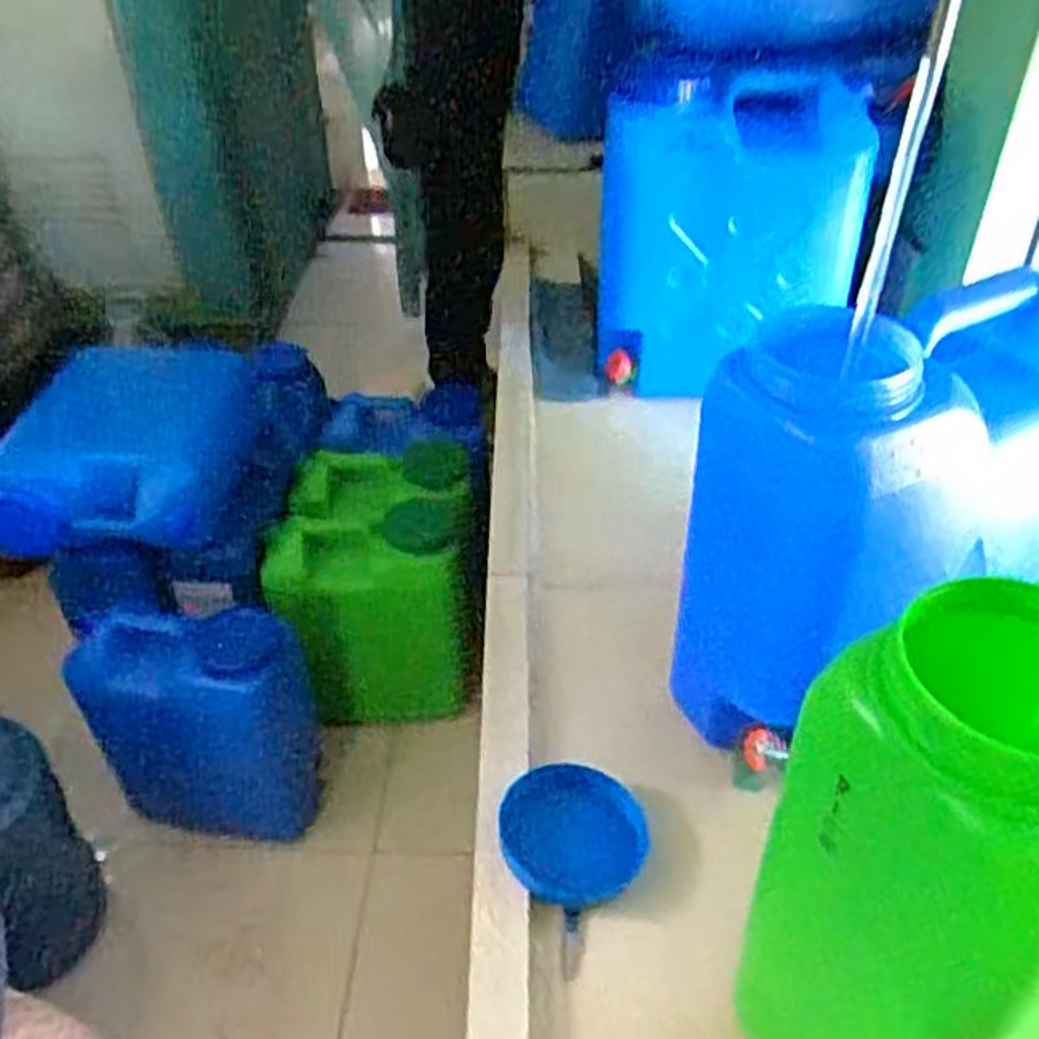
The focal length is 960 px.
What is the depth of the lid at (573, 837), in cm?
82.2
